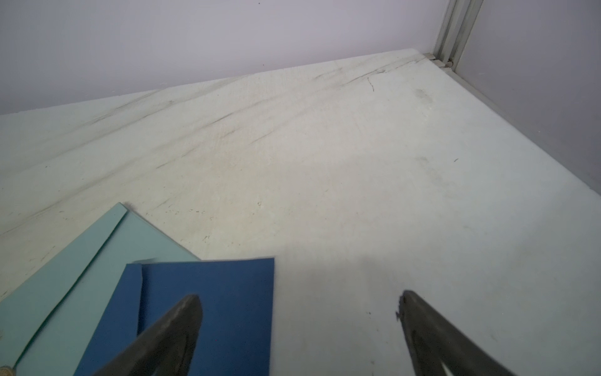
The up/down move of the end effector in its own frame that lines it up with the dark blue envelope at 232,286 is 35 millimeters down.
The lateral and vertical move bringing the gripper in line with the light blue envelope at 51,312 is 168 millimeters left and 49 millimeters down.
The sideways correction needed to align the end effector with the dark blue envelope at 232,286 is 45 millimeters left.
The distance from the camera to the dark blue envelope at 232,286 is 144 millimeters.
